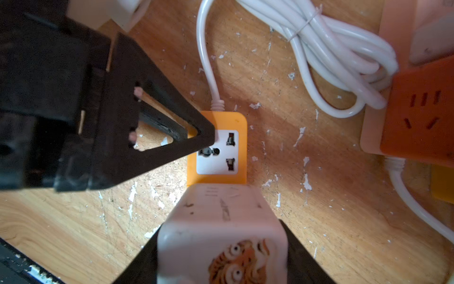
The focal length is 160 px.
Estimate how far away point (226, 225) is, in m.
0.067
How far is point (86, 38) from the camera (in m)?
0.063
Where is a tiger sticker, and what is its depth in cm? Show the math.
Pixel: (243, 264)
Opposite edges: (212, 261), (272, 261)
Span in the image = 272 - 212 = 60 px
Physical span ≈ 2.5 cm
Depth = focal length * physical span / span in the image = 160 * 2.5 / 60 = 6.7 cm
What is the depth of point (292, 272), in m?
0.067
